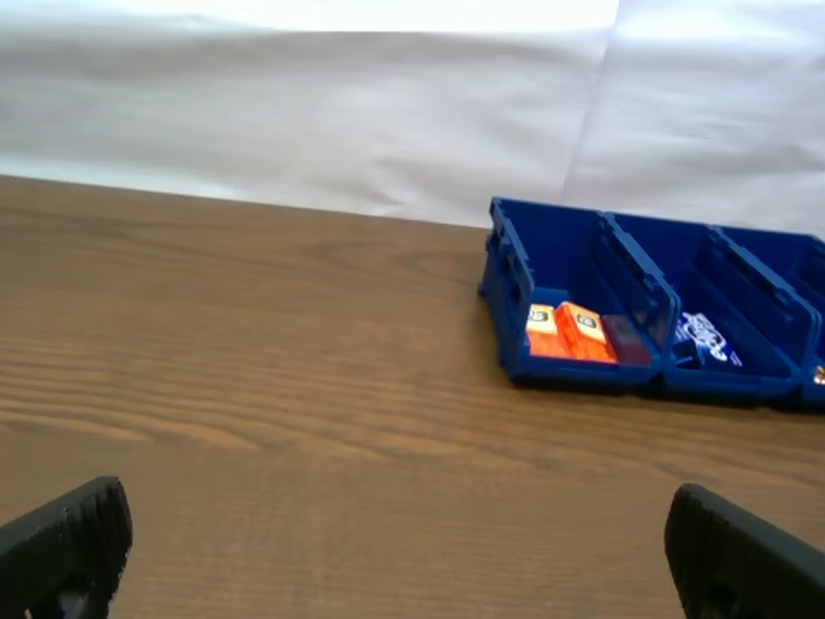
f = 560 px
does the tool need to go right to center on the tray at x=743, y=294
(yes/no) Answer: Yes
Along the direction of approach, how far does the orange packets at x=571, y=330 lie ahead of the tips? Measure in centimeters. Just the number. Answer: 29.2
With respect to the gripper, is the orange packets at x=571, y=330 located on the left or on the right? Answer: right
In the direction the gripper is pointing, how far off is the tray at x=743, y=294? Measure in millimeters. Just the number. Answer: 326
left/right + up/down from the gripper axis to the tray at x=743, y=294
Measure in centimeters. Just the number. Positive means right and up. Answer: 26.6, -10.4
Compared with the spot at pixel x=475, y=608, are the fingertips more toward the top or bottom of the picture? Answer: Top
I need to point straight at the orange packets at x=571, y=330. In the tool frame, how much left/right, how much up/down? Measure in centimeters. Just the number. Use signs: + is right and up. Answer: 12.6, -12.0
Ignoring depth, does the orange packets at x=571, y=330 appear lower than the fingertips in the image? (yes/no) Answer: No
